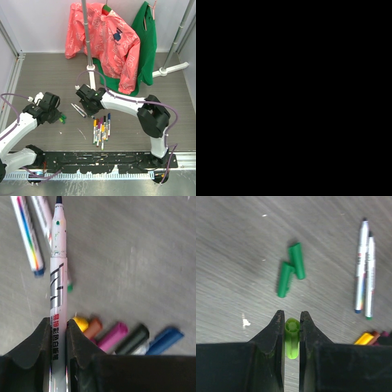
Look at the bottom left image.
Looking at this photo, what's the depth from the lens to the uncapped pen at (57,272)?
115 millimetres.
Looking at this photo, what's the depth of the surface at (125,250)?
173 millimetres.
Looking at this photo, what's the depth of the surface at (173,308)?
201 millimetres.
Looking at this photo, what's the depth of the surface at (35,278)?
178 millimetres.
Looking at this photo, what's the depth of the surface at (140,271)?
183 millimetres.
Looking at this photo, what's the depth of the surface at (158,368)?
35 millimetres.
